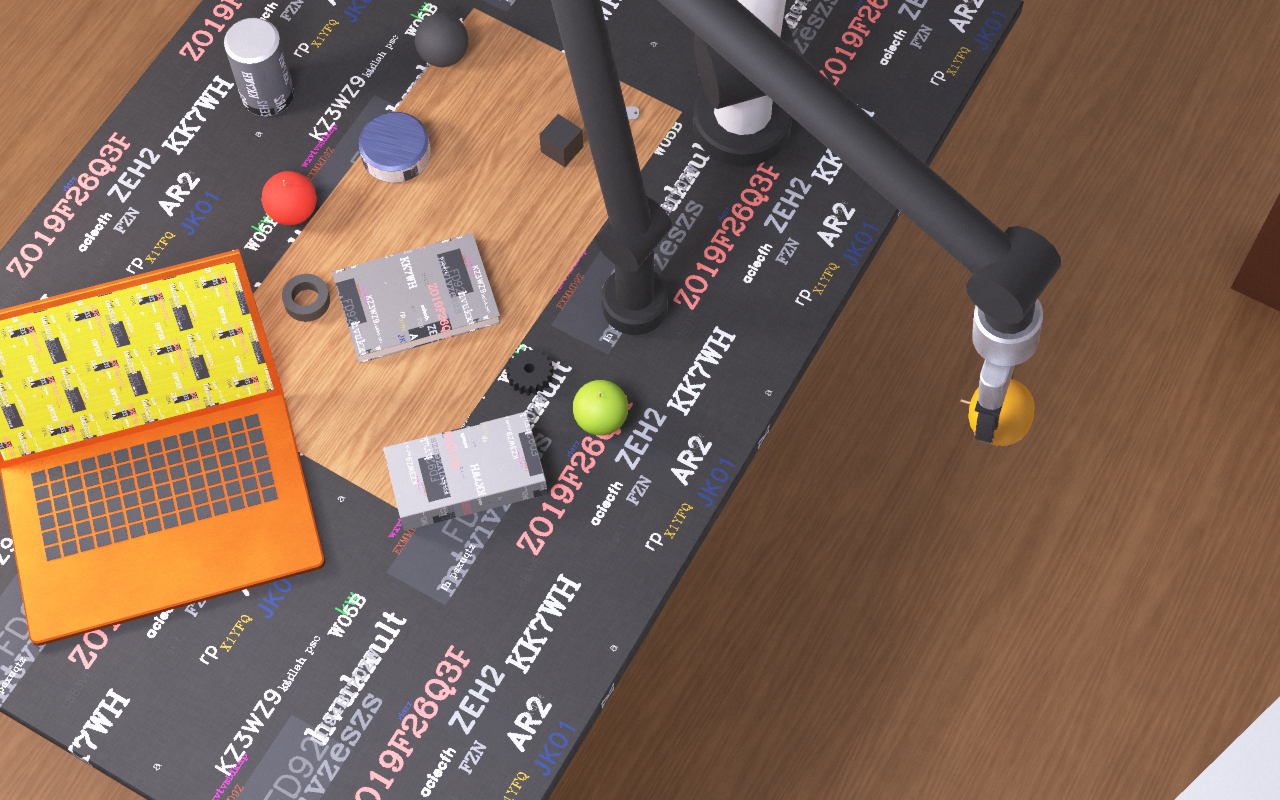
<question>Please estimate how far the ball at [441, 40] lies from the laptop at [147, 449]. Report lengths in cm. A rough figure will do.</question>
<answer>Approximately 62 cm.</answer>
<question>Please estimate how far the gear at [532, 378] lies from the surface at [662, 302]. Report lengths in cm. A rough figure will do.</question>
<answer>I get 18 cm.</answer>
<question>The gear at [532, 378] — depth (cm)? A rough figure will do.</question>
<answer>It's 241 cm away.</answer>
<question>From where the camera sits, does the surface at [826, 765] lie nearer than the ball at [441, 40]? True or false?</question>
<answer>False.</answer>
<question>How far back from the lens is the laptop at [147, 449] (cm)? A rough figure will do.</question>
<answer>I'd estimate 238 cm.</answer>
<question>Relative to the camera, is the surface at [531, 449] nearer than the surface at [816, 514]? True or false?</question>
<answer>True.</answer>
<question>Range to the surface at [662, 302] (cm)? A rough figure will do.</question>
<answer>243 cm, roughly.</answer>
<question>Which object lies further away from the lens, the surface at [9, 395] or the surface at [898, 501]?</question>
<answer>The surface at [898, 501] is deeper.</answer>
